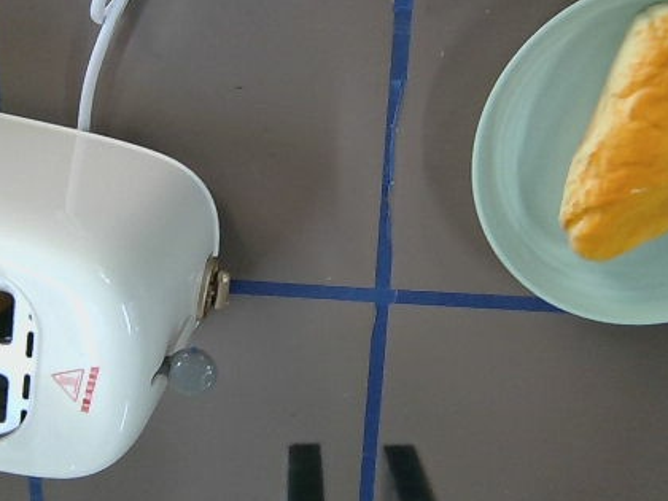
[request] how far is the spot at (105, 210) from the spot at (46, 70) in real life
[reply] Roughly 137 mm.
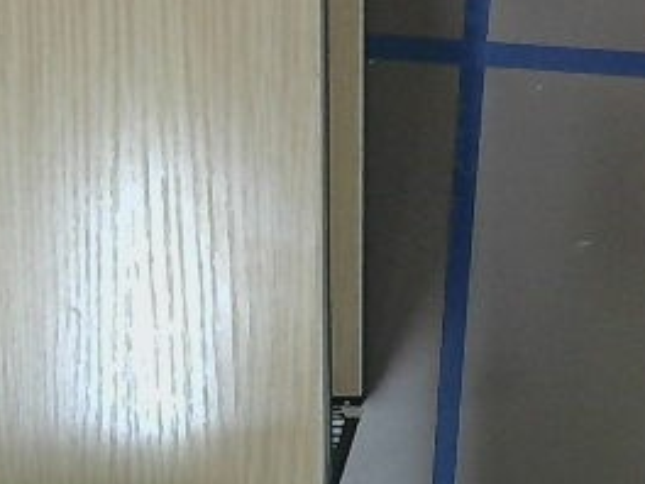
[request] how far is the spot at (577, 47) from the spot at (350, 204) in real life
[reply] Roughly 123 mm.
